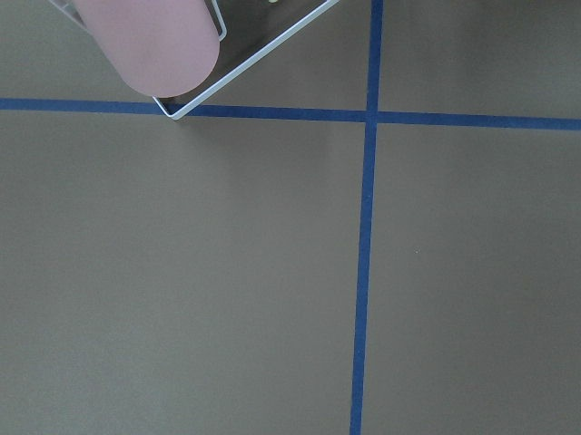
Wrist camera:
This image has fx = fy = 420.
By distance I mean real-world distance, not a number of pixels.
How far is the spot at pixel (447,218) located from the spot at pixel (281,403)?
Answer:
8.5 in
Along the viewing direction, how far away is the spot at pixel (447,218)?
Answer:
14.2 in
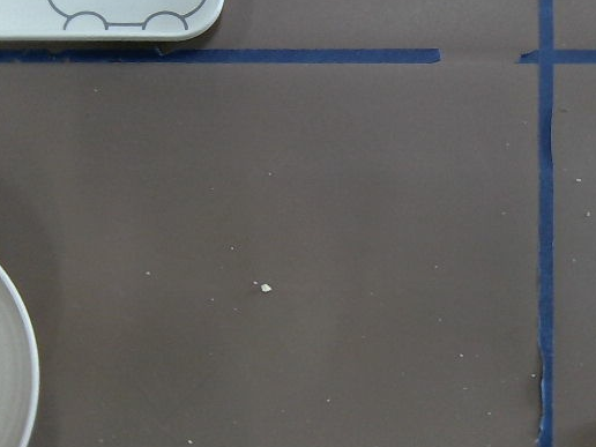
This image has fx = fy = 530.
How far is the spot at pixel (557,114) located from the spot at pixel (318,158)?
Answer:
6.5 in
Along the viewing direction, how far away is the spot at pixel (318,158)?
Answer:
14.5 in
